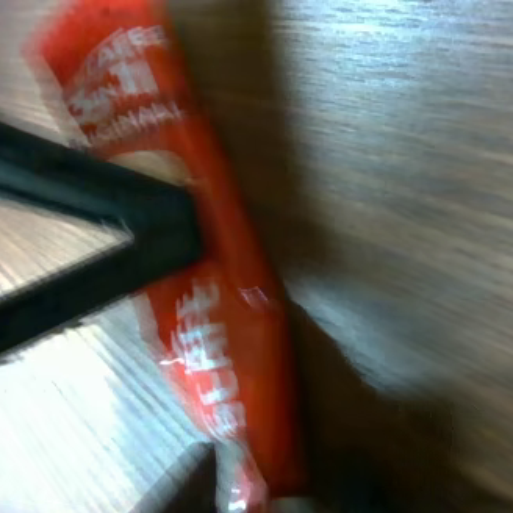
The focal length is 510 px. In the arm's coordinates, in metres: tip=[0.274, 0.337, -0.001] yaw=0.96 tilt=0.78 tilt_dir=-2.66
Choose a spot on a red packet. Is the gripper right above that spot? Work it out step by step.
Red packet: at (105, 49)
Spot straight below the gripper: (293, 459)
Offset right in the image ≈ -0.050 m
Offset up in the image ≈ 0.085 m
Image right, in the arm's axes = (cos(yaw), sin(yaw)) = (cos(0.96), sin(0.96)) = (0.574, 0.819)
Image up, in the arm's axes = (-sin(yaw), cos(yaw)) = (-0.819, 0.574)
Move = offset right * image right + offset up * image up = -0.050 * (0.574, 0.819) + 0.085 * (-0.819, 0.574) = (-0.098, 0.008) m
Goal = tip + move = (0.274, 0.337) + (-0.098, 0.008) = (0.176, 0.345) m
Length of the move = sqrt((-0.098)^2 + 0.008^2) = 0.098 m
Lined up (within 0.02 m)? 0.098 >= 0.02, so no
